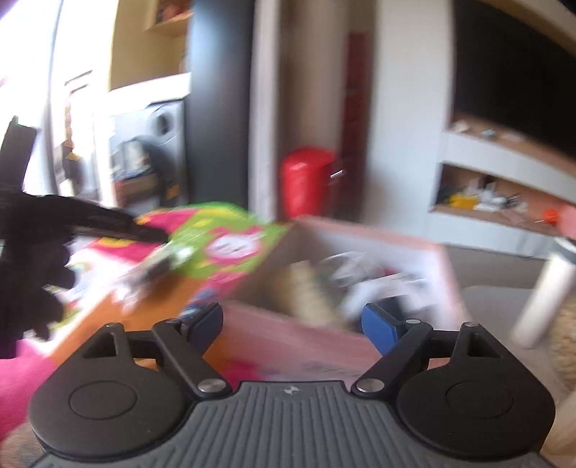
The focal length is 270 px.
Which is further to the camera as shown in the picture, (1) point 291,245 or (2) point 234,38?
(2) point 234,38

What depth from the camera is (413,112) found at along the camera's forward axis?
4.411 ft

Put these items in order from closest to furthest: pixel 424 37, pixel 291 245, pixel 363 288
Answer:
pixel 363 288 → pixel 291 245 → pixel 424 37

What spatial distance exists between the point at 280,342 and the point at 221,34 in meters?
1.325

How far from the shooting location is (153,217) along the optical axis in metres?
0.502

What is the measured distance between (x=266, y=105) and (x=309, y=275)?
3.368 feet

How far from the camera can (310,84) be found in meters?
1.249

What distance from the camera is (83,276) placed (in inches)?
12.12

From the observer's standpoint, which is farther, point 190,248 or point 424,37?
point 424,37

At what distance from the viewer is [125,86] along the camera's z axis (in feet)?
3.851

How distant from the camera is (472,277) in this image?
1355 mm

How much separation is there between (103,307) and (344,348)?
283 mm

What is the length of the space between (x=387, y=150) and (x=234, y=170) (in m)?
0.917

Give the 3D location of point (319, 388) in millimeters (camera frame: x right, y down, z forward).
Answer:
(7, 34, 55)

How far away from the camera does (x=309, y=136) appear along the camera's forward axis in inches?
55.07

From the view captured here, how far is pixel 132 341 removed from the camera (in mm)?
75

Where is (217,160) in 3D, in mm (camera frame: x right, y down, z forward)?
(-361, -403, 1240)
